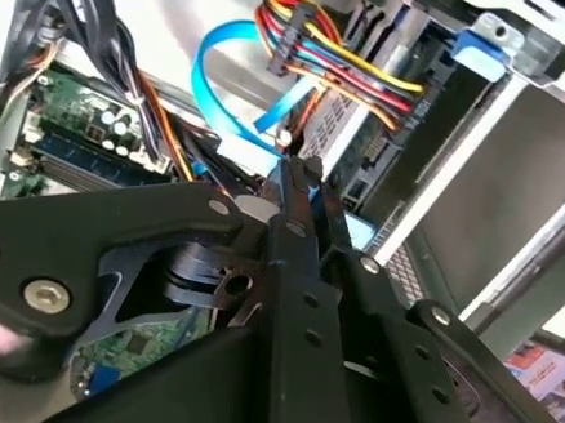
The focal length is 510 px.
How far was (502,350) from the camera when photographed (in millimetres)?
206

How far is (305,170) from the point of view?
161 mm

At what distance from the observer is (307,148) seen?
236 millimetres

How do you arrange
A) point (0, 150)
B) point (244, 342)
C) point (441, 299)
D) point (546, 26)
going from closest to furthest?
point (244, 342)
point (546, 26)
point (441, 299)
point (0, 150)

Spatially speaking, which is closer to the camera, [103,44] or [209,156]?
[103,44]

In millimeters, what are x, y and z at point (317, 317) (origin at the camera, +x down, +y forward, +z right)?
(19, 89, 6)

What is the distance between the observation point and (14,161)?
31.4 cm

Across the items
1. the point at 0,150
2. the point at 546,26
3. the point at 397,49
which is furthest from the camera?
the point at 0,150

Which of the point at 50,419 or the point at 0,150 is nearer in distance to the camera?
the point at 50,419

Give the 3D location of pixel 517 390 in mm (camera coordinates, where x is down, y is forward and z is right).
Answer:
(36, 103, 48)

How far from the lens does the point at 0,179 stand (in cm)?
34.9

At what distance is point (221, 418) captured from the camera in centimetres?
6.9

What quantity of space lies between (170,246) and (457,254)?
20.1cm

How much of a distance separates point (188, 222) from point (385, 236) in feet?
0.390

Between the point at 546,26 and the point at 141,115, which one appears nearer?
the point at 546,26

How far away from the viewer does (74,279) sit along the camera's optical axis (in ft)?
0.241

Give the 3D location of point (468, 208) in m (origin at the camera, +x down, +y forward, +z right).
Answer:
(-0.002, 0.278, 0.100)

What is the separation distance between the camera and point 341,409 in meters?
0.071

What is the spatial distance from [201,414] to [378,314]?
47mm

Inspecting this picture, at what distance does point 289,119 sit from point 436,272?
115 millimetres

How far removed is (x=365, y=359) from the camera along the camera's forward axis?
0.328 feet

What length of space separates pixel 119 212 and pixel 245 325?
31mm
